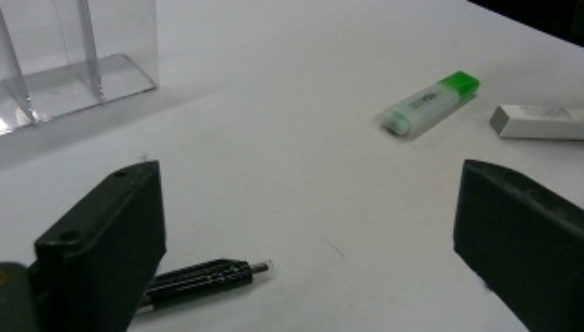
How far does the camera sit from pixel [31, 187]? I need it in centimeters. about 19.4cm
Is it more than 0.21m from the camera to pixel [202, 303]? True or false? false
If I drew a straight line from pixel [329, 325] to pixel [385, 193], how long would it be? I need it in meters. about 0.094m
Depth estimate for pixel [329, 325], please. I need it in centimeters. about 17.1cm
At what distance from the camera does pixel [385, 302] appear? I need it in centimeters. about 18.4cm
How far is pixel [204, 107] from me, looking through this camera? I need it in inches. about 10.6in
